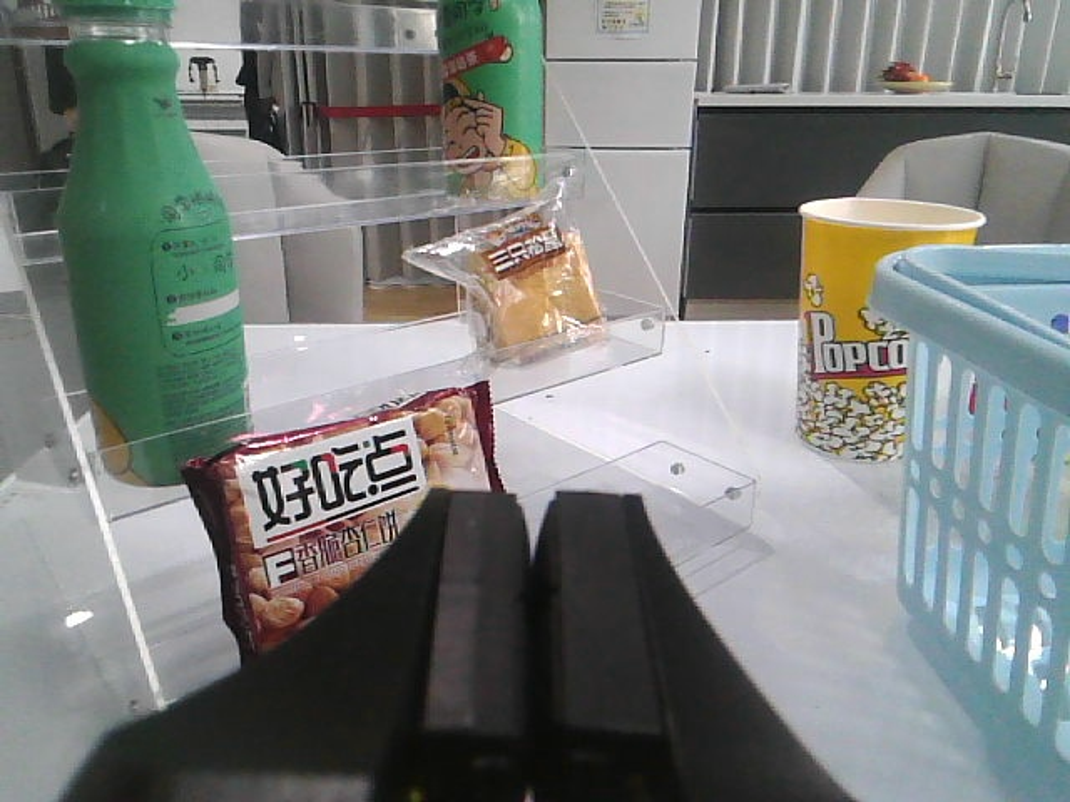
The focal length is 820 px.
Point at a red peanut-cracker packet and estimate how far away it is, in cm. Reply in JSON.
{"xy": [303, 508], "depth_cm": 33.4}
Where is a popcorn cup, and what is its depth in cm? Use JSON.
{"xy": [853, 351], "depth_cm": 57.3}
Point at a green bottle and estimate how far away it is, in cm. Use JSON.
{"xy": [146, 246], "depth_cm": 32.1}
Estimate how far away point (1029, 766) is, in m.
0.326
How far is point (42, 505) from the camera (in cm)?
53.6
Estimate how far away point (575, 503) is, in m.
0.110
